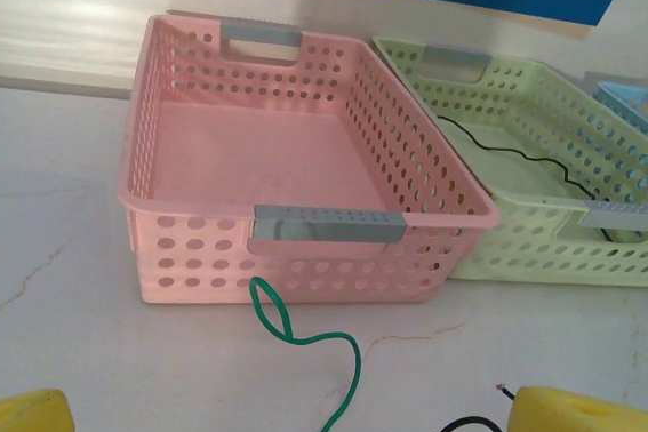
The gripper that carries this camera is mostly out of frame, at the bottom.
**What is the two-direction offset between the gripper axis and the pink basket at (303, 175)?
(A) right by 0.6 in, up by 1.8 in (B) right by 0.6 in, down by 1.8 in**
B

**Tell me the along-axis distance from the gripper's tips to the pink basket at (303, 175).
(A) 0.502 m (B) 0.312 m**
B

